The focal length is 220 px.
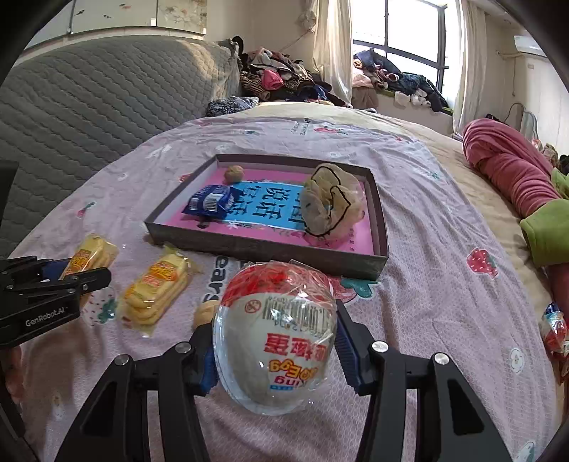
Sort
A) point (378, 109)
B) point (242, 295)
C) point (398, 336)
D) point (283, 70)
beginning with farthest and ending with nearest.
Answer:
point (378, 109)
point (283, 70)
point (398, 336)
point (242, 295)

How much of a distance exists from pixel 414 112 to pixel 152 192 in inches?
113.09

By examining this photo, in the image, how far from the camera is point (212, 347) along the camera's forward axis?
80 mm

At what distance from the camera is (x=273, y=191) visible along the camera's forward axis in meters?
0.344

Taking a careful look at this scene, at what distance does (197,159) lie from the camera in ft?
1.498

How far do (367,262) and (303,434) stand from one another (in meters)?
0.167

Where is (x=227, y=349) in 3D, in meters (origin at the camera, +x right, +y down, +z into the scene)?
(-0.021, 0.039, 0.077)

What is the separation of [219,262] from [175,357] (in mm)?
181

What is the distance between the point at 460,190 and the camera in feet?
1.213

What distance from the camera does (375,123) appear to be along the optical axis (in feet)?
2.970

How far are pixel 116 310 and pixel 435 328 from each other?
32.9cm

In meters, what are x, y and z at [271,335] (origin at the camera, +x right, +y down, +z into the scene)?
(-0.004, 0.031, 0.073)

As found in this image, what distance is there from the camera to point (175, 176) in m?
0.402

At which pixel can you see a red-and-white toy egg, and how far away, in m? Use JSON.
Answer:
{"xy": [277, 334], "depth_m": 0.074}

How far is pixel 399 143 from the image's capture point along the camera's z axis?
0.601 meters

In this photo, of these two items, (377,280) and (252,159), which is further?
(252,159)

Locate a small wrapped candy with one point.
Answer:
(553, 331)

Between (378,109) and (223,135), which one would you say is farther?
(378,109)

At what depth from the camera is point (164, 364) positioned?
6.2 cm
